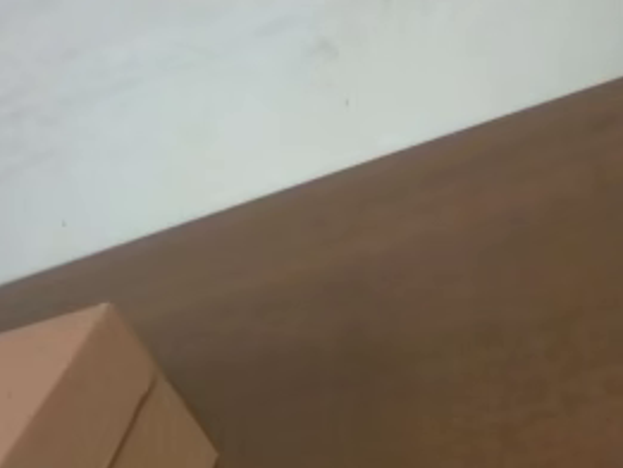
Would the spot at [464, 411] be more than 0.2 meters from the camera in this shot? Yes
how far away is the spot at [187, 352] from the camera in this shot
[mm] Roughly 494 millimeters.
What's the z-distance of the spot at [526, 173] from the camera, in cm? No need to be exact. 51 centimeters from the camera.
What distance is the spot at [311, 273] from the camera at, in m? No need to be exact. Close to 0.51 meters.
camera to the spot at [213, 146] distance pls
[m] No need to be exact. It's roughly 0.64 meters from the lens.
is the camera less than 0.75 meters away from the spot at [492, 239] Yes
